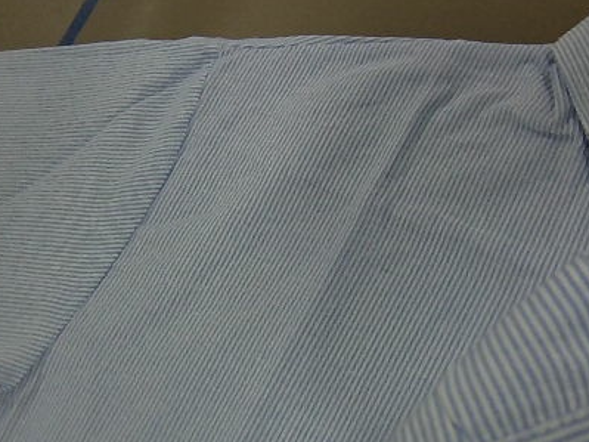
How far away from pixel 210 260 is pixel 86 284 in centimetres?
7.0

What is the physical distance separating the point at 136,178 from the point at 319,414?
0.17 metres

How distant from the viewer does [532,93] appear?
1.076ft

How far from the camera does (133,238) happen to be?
363 mm

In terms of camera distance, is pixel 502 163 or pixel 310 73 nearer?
pixel 502 163

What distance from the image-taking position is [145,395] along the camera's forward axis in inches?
12.70

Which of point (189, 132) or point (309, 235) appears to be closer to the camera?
point (309, 235)

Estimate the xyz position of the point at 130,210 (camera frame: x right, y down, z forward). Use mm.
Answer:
(-88, -5, 370)

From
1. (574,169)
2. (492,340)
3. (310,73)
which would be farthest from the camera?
(310,73)

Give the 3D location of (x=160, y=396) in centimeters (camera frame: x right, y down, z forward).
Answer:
(-6.3, 8.3, 31.9)

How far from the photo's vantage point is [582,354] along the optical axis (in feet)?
0.50

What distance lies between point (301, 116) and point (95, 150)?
121 mm

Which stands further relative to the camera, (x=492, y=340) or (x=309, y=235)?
(x=309, y=235)

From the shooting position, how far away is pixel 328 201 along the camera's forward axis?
33.9cm

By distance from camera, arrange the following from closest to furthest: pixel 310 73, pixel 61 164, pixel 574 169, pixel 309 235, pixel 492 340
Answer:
1. pixel 492 340
2. pixel 574 169
3. pixel 309 235
4. pixel 310 73
5. pixel 61 164

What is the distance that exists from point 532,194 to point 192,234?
0.549 ft

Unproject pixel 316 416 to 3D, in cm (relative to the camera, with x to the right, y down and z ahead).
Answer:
(1.0, 8.6, 29.6)

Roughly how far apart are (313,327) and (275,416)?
1.71 inches

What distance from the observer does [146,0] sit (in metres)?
0.43

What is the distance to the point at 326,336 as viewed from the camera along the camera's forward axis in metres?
0.31

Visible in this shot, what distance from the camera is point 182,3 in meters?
0.42

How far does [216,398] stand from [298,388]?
0.128 feet

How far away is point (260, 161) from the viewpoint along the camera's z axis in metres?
0.36
